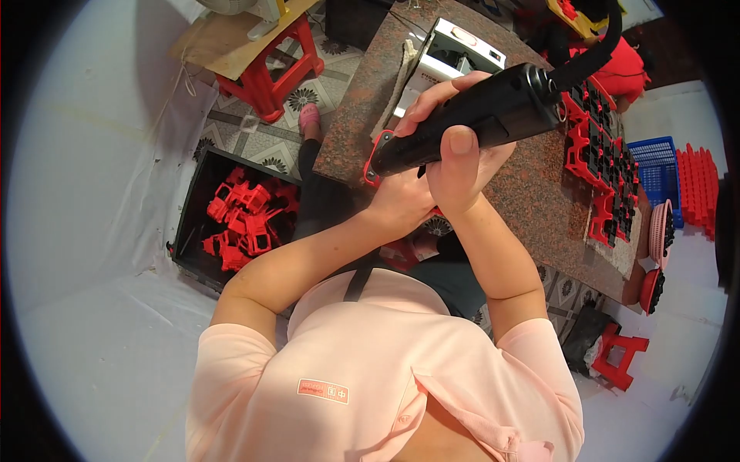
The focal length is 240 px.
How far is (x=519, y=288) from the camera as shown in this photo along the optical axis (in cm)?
25.6

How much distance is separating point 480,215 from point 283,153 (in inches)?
40.02

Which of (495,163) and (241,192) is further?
(241,192)

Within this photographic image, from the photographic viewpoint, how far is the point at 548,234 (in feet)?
1.537

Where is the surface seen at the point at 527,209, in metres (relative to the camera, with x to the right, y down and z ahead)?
(0.349, -0.051, 0.451)

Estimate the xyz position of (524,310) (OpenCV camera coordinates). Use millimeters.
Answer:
(202, 105, 255)

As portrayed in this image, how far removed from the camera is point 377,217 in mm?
308

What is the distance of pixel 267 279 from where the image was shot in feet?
0.890

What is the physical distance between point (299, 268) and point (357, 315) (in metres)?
0.096

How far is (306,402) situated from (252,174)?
35.47 inches

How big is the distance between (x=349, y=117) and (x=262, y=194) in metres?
0.501

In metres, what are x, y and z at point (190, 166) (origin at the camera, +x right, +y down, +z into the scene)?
(-0.954, -0.338, 0.938)

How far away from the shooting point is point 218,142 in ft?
3.137

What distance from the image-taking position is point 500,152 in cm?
13.9

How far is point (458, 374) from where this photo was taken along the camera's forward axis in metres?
0.186

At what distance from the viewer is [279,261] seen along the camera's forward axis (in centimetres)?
28.4

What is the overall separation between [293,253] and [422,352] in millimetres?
194

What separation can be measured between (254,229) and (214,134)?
0.653 meters

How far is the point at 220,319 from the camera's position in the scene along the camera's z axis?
221mm
